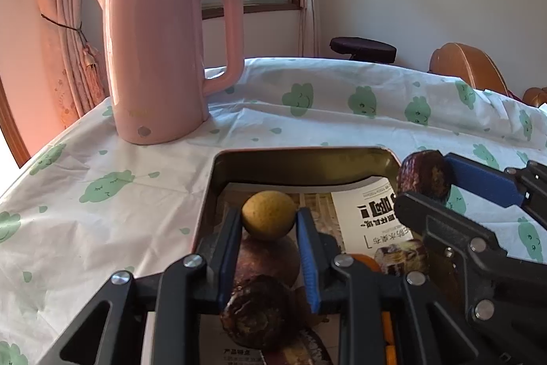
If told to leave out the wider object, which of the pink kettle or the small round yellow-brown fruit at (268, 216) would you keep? The small round yellow-brown fruit
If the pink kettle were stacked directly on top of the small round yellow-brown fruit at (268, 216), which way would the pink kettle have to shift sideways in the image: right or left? Right
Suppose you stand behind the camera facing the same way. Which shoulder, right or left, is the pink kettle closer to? Left
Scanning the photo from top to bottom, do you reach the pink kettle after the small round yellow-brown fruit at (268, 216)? No
